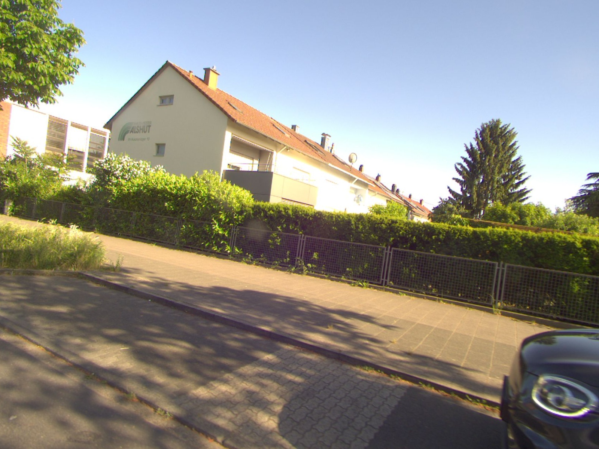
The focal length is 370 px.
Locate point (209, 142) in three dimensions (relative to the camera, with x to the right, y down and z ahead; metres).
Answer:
(-4.59, -4.00, 18.93)

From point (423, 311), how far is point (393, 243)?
2.34 meters

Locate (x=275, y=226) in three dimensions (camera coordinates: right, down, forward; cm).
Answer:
(-73, 7, 1111)

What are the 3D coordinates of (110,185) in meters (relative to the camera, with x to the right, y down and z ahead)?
(-7.70, -1.51, 15.11)

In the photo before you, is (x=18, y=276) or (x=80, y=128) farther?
(x=80, y=128)

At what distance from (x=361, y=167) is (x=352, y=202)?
18188 millimetres

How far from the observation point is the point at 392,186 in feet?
198

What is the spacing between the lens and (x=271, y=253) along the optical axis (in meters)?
11.1

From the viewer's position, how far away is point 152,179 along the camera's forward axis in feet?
47.0

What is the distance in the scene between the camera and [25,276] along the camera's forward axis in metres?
6.66

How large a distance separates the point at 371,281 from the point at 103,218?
11622mm

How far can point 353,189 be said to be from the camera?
34.2 m

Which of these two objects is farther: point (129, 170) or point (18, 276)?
point (129, 170)

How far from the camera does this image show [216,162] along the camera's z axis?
1857cm

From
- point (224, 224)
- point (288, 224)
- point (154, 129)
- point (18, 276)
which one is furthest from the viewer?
point (154, 129)

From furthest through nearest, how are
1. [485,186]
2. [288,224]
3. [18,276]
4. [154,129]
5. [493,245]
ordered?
[485,186] → [154,129] → [288,224] → [493,245] → [18,276]

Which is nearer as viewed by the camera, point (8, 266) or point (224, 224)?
point (8, 266)

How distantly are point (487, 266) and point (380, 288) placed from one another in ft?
8.09

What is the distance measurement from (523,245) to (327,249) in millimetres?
4730

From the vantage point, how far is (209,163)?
61.8ft

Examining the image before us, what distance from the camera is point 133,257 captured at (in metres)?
9.76

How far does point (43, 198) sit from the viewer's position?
1781 centimetres

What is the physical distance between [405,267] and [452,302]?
1357 millimetres
